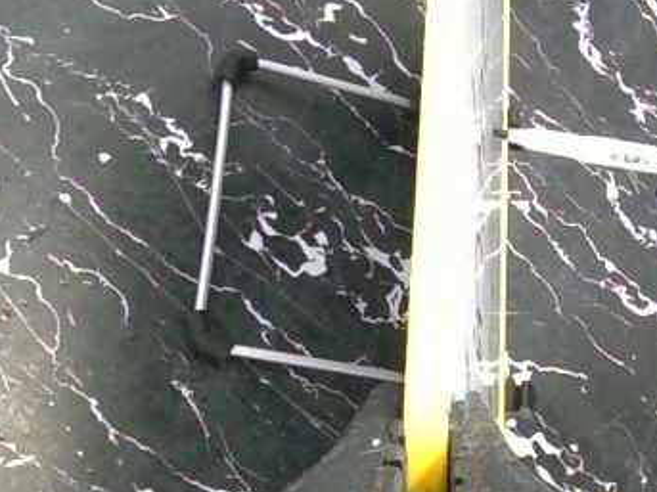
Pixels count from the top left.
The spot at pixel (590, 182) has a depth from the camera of 51 cm.
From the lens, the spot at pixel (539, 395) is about 43 cm away.
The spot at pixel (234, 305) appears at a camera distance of 37 cm.
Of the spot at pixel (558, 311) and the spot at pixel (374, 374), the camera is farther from the spot at pixel (558, 311).
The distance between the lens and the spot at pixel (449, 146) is 13 cm.
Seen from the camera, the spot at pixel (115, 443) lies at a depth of 33 cm.
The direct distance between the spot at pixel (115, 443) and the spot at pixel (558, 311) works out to 25 cm.
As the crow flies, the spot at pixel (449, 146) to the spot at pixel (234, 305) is 25 cm.
